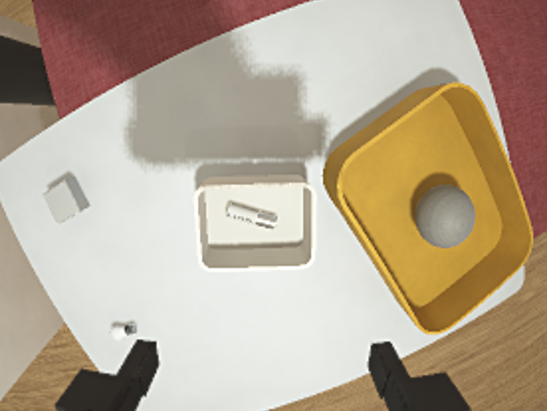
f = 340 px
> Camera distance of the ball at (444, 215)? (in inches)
11.9 in
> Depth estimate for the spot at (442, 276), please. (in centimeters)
38.5 cm
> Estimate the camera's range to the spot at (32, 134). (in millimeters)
707 mm
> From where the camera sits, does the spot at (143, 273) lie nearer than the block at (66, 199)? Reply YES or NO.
NO
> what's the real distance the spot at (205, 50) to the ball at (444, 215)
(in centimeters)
28.5 cm
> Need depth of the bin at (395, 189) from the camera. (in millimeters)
355 mm
